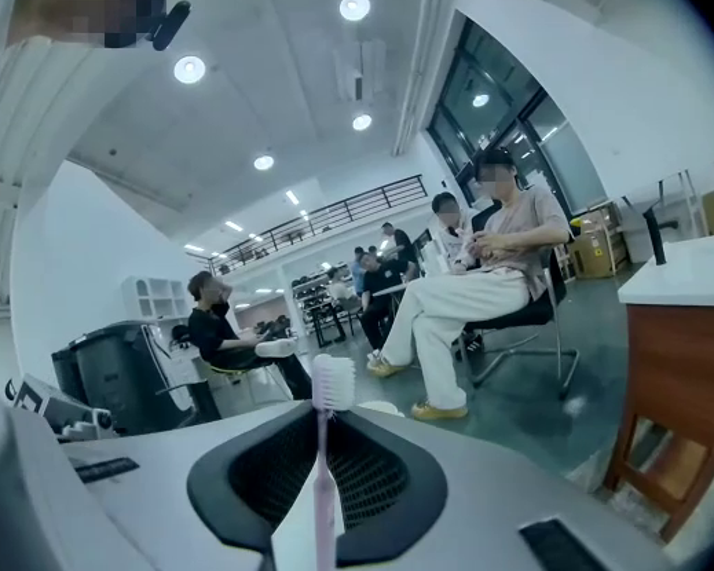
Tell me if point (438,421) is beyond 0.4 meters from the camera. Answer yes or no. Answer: yes
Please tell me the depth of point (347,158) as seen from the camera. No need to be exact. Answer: 6.2 meters
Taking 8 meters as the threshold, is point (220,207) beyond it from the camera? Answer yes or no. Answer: no
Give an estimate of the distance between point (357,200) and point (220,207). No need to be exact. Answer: 4.4 meters
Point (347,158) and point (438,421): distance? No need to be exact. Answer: 7.1 meters
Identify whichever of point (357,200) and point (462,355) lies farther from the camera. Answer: point (357,200)
